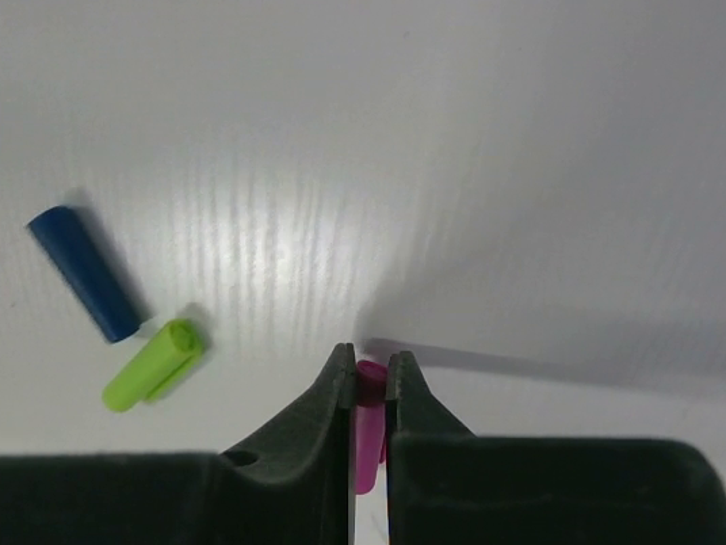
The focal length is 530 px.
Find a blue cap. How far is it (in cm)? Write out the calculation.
Position in the image: (58, 229)
Edges: (46, 211), (132, 333)
Size in the image = sqrt((132 - 46)**2 + (333 - 211)**2) = 149 px
True size ~ 4.1 cm
Distance = focal length * true size / size in the image = 530 * 4.1 / 149 = 14.6 cm
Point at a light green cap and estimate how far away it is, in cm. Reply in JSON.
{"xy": [176, 347], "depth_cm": 15.6}
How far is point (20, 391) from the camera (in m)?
0.188
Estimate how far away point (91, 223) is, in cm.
15.2
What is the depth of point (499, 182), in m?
0.128
